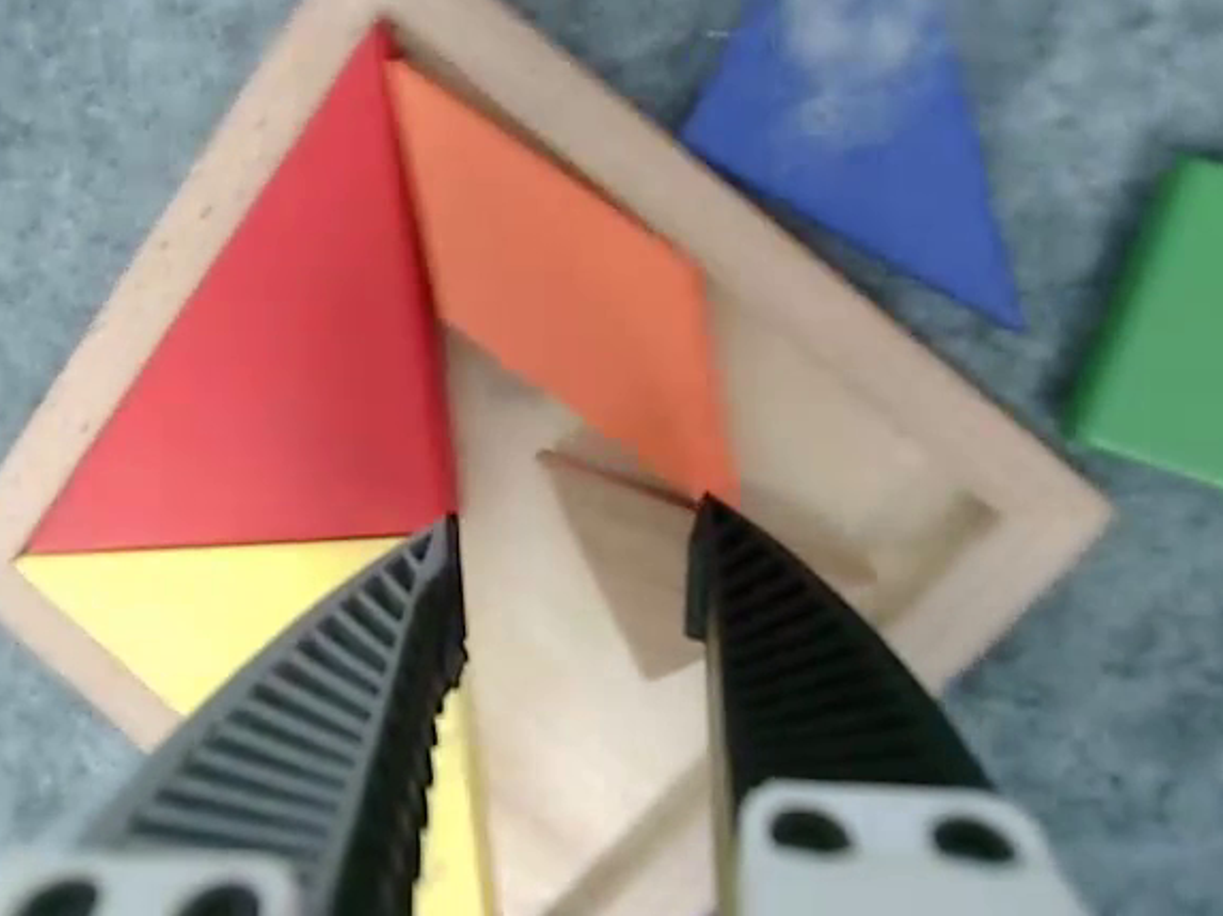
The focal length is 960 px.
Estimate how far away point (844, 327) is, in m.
0.119
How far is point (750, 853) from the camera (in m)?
0.071
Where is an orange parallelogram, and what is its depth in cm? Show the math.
Position in the image: (570, 274)
Edge pixels: (504, 364), (617, 206)
Size in pixels = sqrt((617 - 504)^2 + (364 - 206)^2) = 194 px
Actual size: about 2.6 cm
Depth = focal length * actual size / size in pixels = 960 * 2.6 / 194 = 12.9 cm
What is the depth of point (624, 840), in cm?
14.1
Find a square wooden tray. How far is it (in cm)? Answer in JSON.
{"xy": [188, 242], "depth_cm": 13.5}
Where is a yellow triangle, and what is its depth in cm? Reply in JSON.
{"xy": [205, 605], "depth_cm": 14.4}
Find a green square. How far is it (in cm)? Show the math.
Position in the image: (1177, 327)
Edge pixels: (1156, 184), (1156, 466)
Size in pixels = 466 - 184 = 282 px
Actual size: about 3.3 cm
Depth = focal length * actual size / size in pixels = 960 * 3.3 / 282 = 11.2 cm
